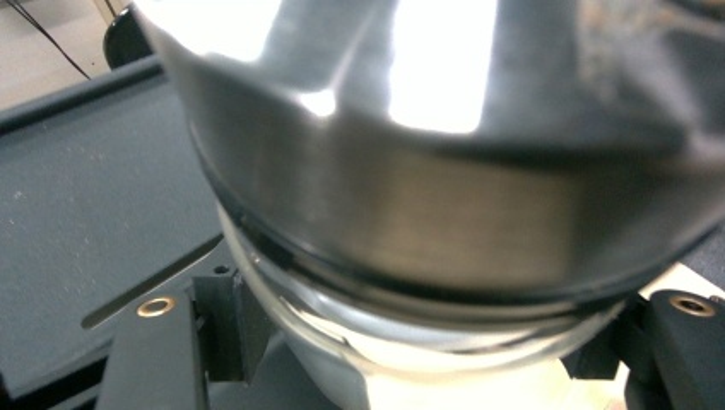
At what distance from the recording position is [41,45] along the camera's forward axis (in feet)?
4.106

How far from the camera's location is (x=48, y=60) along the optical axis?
129.1 cm

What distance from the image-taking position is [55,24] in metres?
1.238

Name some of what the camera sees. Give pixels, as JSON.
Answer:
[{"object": "metal-lidded glass jar", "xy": [411, 171]}]
